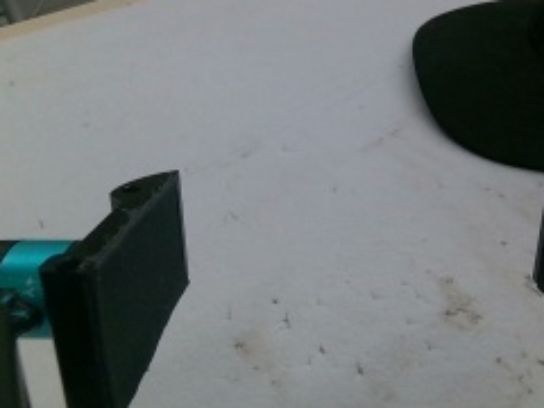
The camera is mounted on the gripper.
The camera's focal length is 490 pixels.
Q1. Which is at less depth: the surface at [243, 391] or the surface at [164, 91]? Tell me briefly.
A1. The surface at [243, 391] is closer to the camera.

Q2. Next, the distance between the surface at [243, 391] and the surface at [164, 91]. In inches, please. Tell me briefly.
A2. Roughly 7.4 inches in a straight line.

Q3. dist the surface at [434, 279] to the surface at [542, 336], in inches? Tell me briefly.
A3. Best guess: 1.6 inches.

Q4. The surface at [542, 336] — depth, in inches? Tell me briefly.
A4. That's 6.4 inches.

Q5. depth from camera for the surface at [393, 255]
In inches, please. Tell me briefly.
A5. Around 7.6 inches.

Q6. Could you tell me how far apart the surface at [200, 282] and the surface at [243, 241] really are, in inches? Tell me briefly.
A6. 1.0 inches or so.

